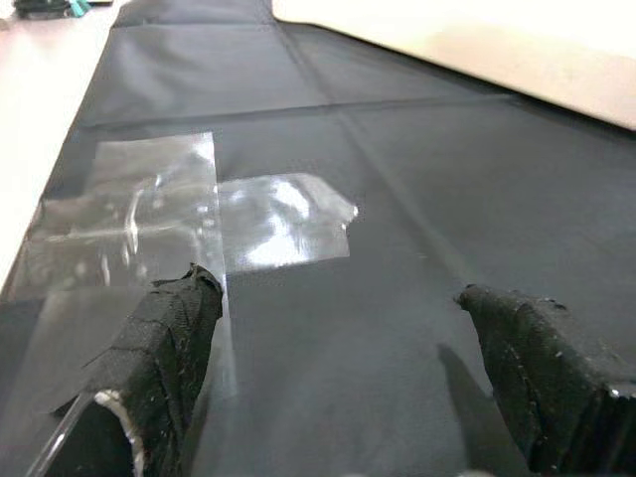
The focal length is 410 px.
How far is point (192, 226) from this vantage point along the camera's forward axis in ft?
0.532

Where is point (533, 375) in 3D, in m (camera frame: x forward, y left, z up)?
(0.073, -0.039, -0.025)

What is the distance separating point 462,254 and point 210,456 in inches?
4.26

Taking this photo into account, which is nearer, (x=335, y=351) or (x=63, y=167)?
(x=335, y=351)

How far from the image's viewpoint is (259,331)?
0.126 m

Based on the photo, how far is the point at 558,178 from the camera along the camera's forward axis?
0.191m

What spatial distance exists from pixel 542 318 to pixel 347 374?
5.9 centimetres

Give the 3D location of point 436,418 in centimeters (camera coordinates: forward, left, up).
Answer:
(10.6, -3.0, -4.7)

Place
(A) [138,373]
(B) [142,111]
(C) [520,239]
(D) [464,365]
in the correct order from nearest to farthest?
1. (A) [138,373]
2. (D) [464,365]
3. (C) [520,239]
4. (B) [142,111]

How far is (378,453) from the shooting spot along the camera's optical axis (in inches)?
3.99

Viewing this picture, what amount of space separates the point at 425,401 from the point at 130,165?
0.556 ft

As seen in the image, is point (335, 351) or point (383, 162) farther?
point (383, 162)

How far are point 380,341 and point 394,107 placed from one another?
16.6cm

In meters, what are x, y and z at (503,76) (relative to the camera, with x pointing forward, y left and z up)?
(0.261, -0.119, 0.107)

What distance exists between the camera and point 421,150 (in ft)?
0.684

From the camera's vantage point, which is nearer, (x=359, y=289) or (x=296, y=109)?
(x=359, y=289)

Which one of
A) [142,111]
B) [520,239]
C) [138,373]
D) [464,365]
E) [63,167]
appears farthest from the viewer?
[142,111]

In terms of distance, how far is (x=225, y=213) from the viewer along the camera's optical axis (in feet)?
0.553

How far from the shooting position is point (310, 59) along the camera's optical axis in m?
0.300

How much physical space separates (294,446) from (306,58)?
0.275m

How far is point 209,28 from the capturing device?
0.352 metres

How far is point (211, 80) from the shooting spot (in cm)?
27.1

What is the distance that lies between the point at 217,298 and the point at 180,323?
0.117 ft
